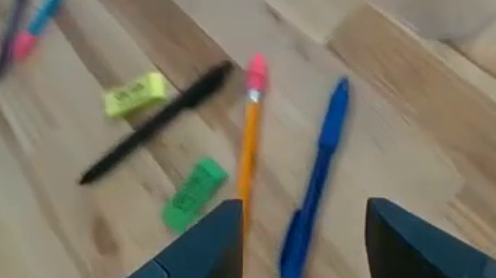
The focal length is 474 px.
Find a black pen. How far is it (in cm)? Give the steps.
Pixel: (154, 124)
Opposite edges: (82, 184), (234, 64)
Apparent span = √((234 − 82)² + (184 − 64)²) = 194 px
True span ≈ 14.4 cm
Depth = focal length × true span / apparent span = 474 × 14.4 / 194 = 35.2 cm
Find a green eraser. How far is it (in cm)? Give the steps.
Pixel: (194, 191)
Opposite edges: (170, 227), (217, 164)
Apparent span = √((217 − 170)² + (227 − 164)²) = 79 px
True span ≈ 5.1 cm
Depth = focal length × true span / apparent span = 474 × 5.1 / 79 = 30.6 cm
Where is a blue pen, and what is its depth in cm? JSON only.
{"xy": [308, 202], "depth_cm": 26.7}
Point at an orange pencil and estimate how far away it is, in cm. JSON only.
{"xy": [249, 151], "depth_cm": 29.4}
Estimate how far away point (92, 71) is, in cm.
37.9
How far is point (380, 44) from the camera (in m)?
0.278
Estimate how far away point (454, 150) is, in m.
0.245
